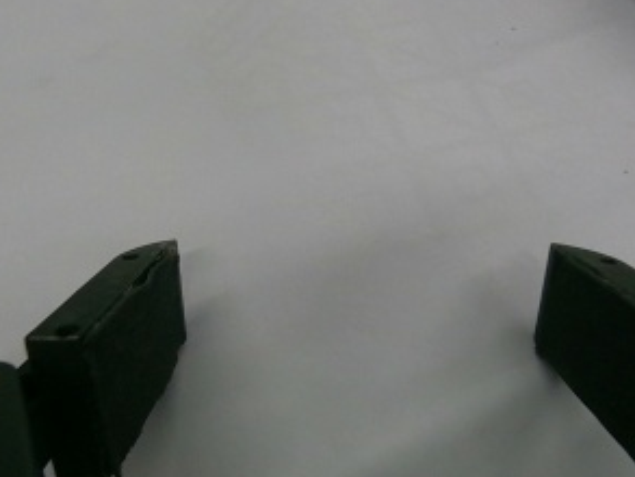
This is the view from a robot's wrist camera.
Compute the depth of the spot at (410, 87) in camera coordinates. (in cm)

about 14.9 cm

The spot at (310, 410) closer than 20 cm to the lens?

yes

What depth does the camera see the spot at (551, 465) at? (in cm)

about 9.9 cm

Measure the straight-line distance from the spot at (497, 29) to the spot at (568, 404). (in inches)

about 4.9 in

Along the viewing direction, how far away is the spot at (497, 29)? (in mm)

about 163 mm

